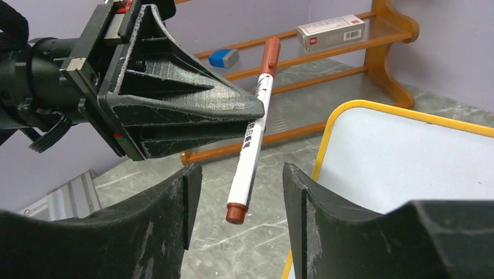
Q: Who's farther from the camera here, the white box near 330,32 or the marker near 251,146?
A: white box
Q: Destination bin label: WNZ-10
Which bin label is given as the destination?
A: The destination bin label is WNZ-10.
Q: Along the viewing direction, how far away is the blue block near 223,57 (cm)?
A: 48.6
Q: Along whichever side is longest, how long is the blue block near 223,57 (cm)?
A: 6.1
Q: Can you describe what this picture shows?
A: A black robotic gripper holds a white marker-like stick with reddish-brown ends, with a wooden shelf, a white board with a yellow edge and a grey floor around it.
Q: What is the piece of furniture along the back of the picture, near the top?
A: A wooden shelf
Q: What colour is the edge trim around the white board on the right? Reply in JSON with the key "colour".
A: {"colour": "yellow"}
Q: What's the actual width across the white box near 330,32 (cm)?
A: 5.7
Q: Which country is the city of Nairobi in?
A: Kenya
